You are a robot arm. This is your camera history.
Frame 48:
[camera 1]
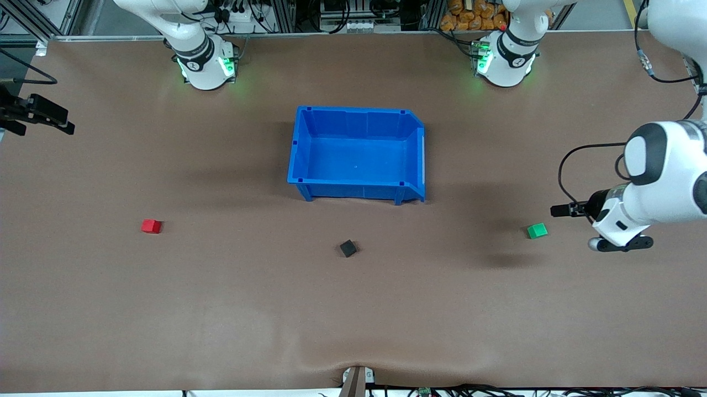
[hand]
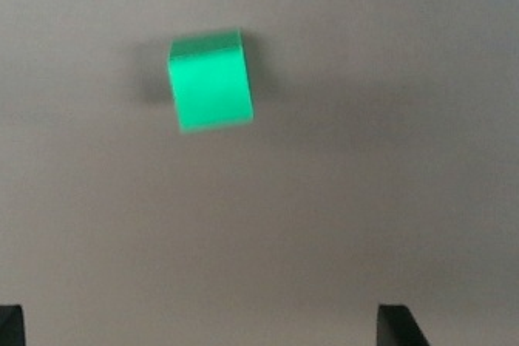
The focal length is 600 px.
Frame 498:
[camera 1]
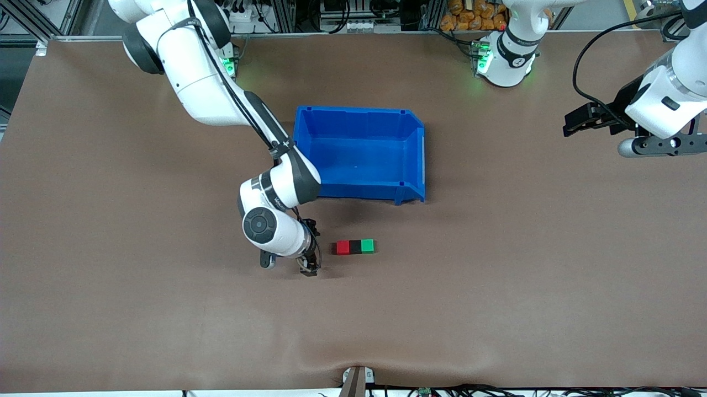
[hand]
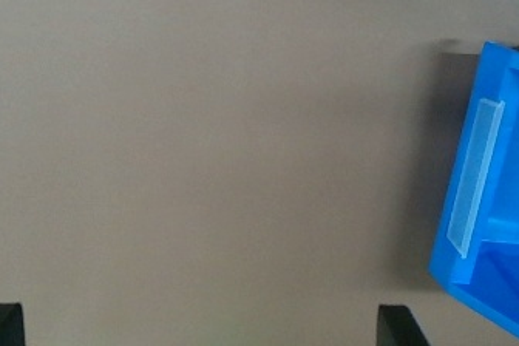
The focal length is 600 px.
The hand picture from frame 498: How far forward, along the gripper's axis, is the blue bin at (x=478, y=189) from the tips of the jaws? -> 37.8 cm.
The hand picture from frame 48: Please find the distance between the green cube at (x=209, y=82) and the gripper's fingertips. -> 13.2 cm.
